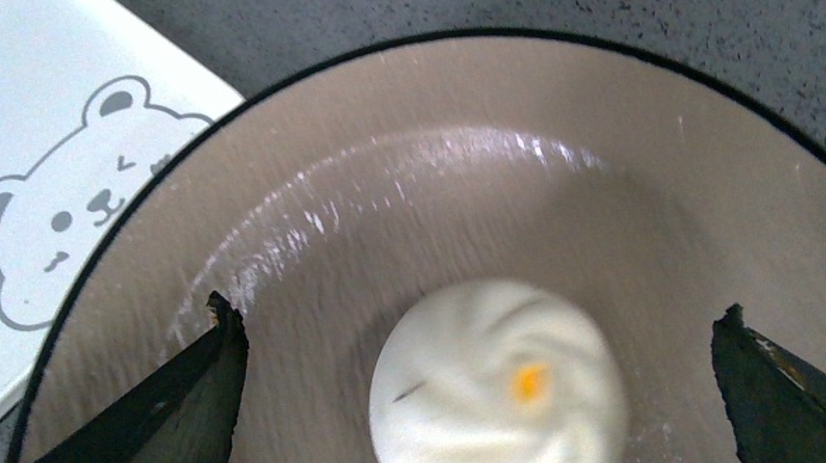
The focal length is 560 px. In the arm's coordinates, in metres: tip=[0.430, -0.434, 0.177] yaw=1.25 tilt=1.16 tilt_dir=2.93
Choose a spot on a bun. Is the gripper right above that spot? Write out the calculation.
Bun: pixel (497, 408)
Spot straight below the gripper: (484, 374)
Gap right in the image ≈ 0.003 m
Gap up in the image ≈ -0.008 m
Image right, in the arm's axes = (cos(yaw), sin(yaw)) = (cos(1.25), sin(1.25)) = (0.315, 0.949)
Image up, in the arm's axes = (-sin(yaw), cos(yaw)) = (-0.949, 0.315)
Move = gap right × image right + gap up × image up = 0.003 × (0.315, 0.949) + (-0.008) × (-0.949, 0.315) = (0.009, 0.000) m
Target = tip + move = (0.430, -0.434) + (0.009, 0.000) = (0.439, -0.434) m
Distance to move = √(0.009² + 0.000²) = 0.009 m
Lined up (within 0.02 m)? 0.009 < 0.02, so yes
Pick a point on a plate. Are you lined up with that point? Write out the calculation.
Plate: pixel (394, 198)
Spot straight below the gripper: (484, 374)
Gap right in the image ≈ -0.027 m
Gap up in the image ≈ 0.066 m
Image right, in the arm's axes = (cos(yaw), sin(yaw)) = (cos(1.25), sin(1.25)) = (0.315, 0.949)
Image up, in the arm's axes = (-sin(yaw), cos(yaw)) = (-0.949, 0.315)
Move = gap right × image right + gap up × image up = -0.027 × (0.315, 0.949) + 0.066 × (-0.949, 0.315) = (-0.071, -0.005) m
Target = tip + move = (0.430, -0.434) + (-0.071, -0.005) = (0.359, -0.439) m
Distance to move = √((-0.071)² + (-0.005)²) = 0.071 m
Lined up (within 0.02 m)? 0.071 ≥ 0.02, so no
